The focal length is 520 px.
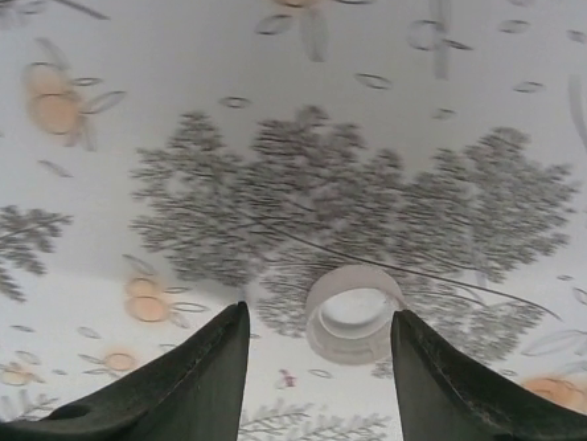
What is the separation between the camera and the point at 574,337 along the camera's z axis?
168 mm

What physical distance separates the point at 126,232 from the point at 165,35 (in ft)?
0.172

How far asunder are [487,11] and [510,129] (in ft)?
0.098

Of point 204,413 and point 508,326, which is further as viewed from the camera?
point 508,326

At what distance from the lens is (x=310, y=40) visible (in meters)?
0.118

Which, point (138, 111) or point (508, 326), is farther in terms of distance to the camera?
point (508, 326)

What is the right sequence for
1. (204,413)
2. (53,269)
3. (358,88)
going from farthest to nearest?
(53,269) → (358,88) → (204,413)

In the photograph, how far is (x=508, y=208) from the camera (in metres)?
0.142

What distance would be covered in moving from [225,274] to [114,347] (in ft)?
0.147

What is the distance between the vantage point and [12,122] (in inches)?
4.93

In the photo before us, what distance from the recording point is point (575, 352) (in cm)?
17.2

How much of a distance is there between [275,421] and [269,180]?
0.095m

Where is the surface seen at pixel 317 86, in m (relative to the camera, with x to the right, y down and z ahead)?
(0.006, -0.031, 0.124)

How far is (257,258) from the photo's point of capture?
0.147 m

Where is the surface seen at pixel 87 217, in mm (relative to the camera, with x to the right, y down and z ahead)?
(-53, -1, 138)

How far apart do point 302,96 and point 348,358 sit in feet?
0.286

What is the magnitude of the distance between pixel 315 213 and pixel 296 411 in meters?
0.080

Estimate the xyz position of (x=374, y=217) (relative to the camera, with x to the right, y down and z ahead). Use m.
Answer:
(0.022, -0.001, 0.142)

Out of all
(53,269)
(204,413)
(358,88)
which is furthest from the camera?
(53,269)

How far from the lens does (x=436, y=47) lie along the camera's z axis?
12.0 cm

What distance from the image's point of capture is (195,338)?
116 millimetres

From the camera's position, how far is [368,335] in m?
0.163

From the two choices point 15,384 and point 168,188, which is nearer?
point 168,188
